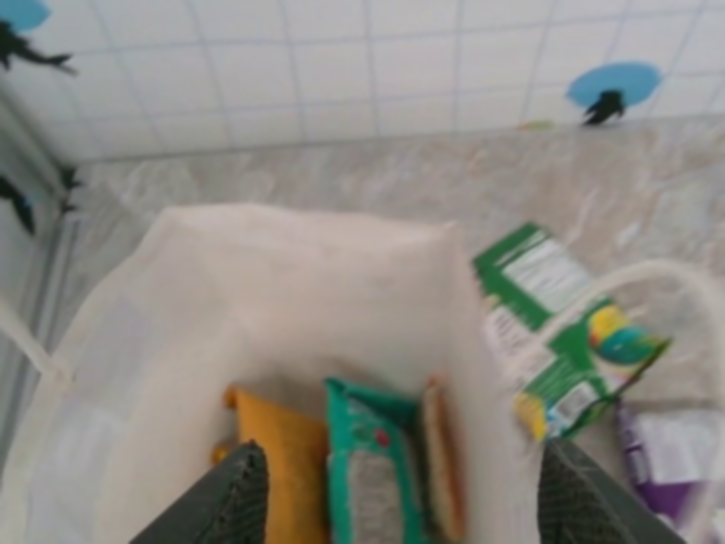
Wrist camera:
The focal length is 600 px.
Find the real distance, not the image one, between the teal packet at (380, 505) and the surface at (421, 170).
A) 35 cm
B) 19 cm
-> A
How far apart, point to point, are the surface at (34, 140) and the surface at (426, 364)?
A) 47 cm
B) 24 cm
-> A
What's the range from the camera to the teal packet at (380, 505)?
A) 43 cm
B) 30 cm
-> B
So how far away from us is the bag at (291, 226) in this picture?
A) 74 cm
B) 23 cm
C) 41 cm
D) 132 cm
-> B
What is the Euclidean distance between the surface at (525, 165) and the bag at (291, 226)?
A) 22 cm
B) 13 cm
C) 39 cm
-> C
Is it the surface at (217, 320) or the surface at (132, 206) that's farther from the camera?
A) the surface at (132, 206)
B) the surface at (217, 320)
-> A
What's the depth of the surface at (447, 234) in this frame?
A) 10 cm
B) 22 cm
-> B
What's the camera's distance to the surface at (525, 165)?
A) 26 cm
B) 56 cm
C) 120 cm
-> B
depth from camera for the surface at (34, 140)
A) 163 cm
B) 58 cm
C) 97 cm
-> B
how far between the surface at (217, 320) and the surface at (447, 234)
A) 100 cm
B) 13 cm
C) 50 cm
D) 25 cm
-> B
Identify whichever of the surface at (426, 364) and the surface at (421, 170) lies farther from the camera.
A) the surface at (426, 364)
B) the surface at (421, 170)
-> B
